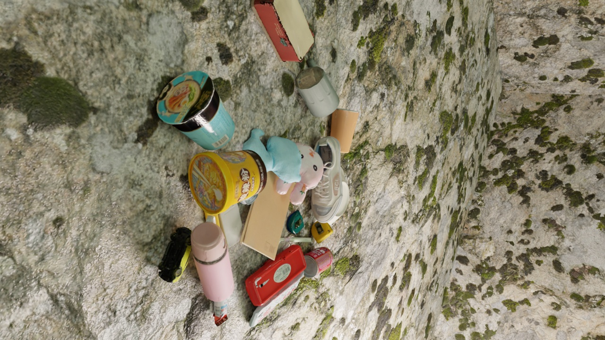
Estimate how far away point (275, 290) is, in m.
1.070
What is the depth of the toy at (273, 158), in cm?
100.3
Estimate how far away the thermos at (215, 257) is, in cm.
84.8
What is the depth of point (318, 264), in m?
1.203
